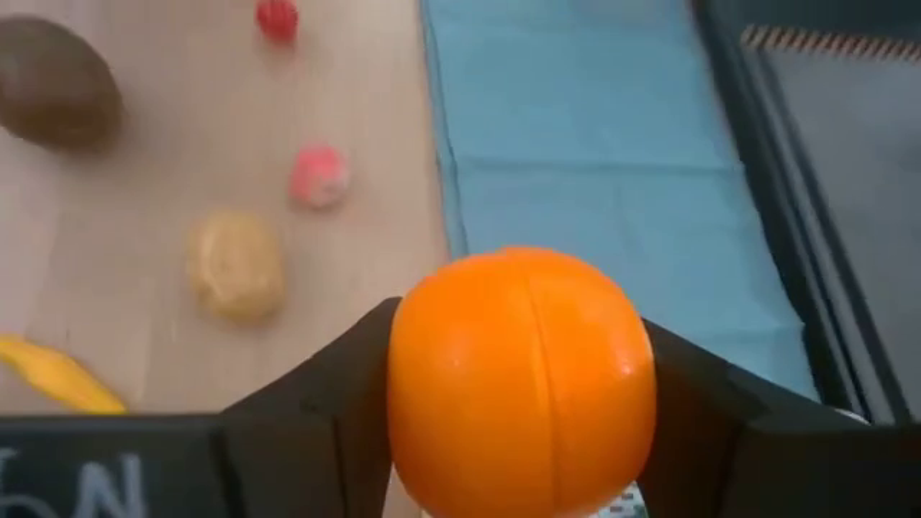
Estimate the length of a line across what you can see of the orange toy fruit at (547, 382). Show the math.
Actual span ≈ 4.5 cm
Opposite edges: (389, 382), (654, 382)
Apparent span = 654 - 389 = 265 px
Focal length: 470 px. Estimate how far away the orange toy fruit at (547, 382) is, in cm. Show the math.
Distance from the camera = focal length * actual span / apparent span = 470 * 4.5 / 265 = 8.0 cm
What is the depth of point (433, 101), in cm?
30.3
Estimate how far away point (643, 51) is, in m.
0.36
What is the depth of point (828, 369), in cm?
29.9
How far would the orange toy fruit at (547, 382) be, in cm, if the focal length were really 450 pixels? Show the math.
Distance from the camera = focal length * actual span / apparent span = 450 * 4.5 / 265 = 7.6 cm
